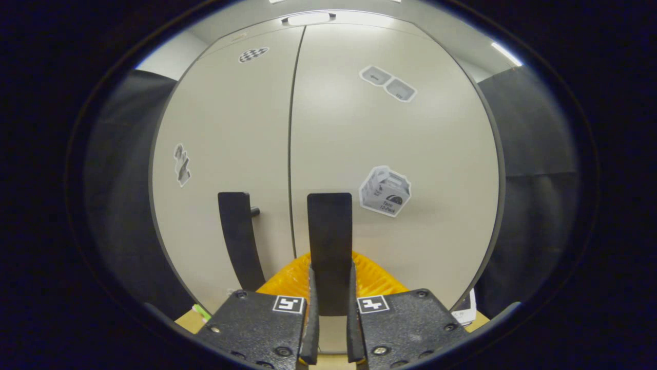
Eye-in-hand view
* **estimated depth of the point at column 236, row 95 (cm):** 14.0
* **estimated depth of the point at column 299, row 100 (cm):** 13.9
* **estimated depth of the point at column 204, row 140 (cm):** 14.2
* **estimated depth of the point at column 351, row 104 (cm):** 13.7
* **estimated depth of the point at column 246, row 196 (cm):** 10.8
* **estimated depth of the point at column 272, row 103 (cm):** 14.1
